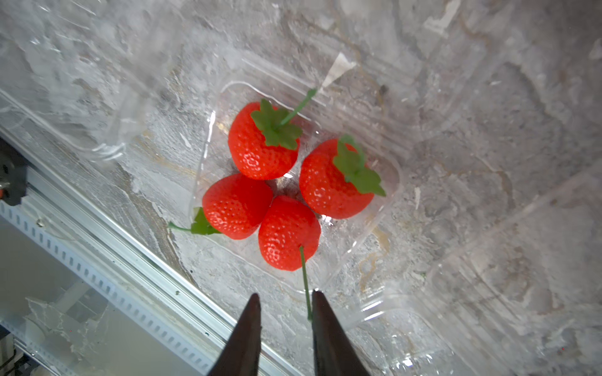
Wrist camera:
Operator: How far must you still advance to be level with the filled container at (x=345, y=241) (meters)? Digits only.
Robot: 0.058
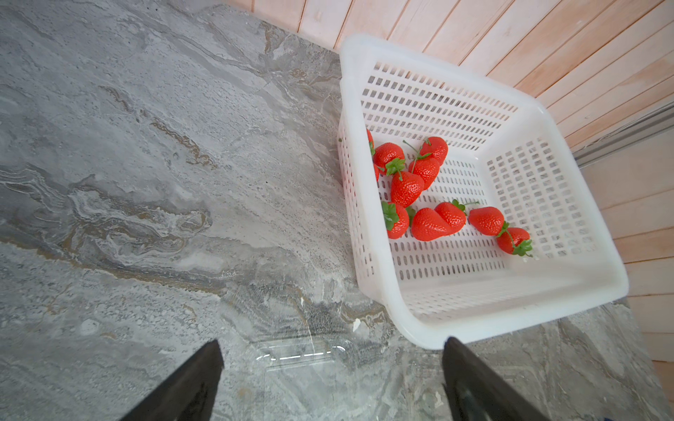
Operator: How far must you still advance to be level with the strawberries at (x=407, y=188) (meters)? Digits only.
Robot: 0.205
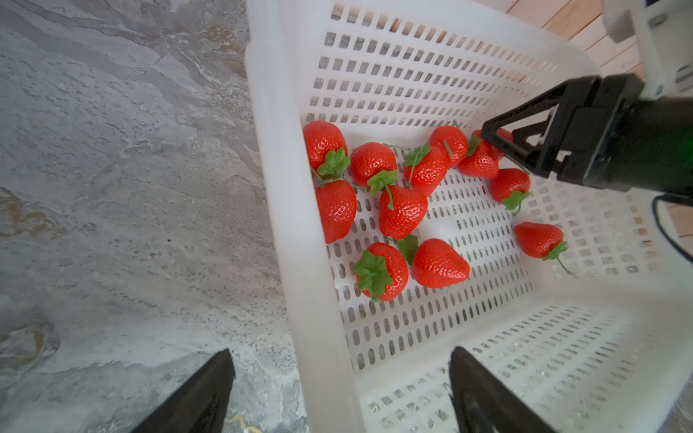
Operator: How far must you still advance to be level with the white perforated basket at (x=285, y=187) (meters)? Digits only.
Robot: 0.018
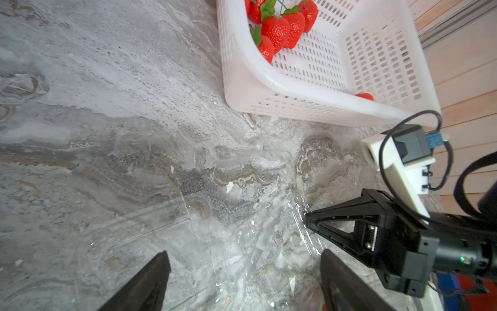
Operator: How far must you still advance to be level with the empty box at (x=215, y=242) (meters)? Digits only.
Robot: 0.057
